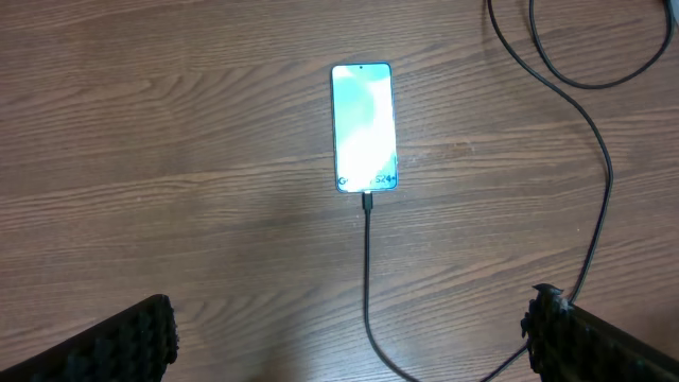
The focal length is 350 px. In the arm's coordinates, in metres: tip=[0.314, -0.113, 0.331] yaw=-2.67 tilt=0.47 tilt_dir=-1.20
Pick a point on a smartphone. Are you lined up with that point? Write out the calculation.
Smartphone: pixel (364, 121)
Where the gripper would land: (324, 222)
Error right in the picture ≈ 0.047 m
Error up in the picture ≈ 0.125 m
Picture right, in the arm's axes = (cos(yaw), sin(yaw)) = (cos(-2.67), sin(-2.67)) = (-0.891, -0.454)
Picture up, in the arm's axes = (-sin(yaw), cos(yaw)) = (0.454, -0.891)
Move = error right × picture right + error up × picture up = 0.047 × (-0.891, -0.454) + 0.125 × (0.454, -0.891) = (0.015, -0.133) m
Goal = tip + move = (0.314, -0.113) + (0.015, -0.133) = (0.329, -0.246) m
Distance to move = √(0.015² + (-0.133)²) = 0.134 m
Lined up (within 0.02 m)? 0.134 ≥ 0.02, so no
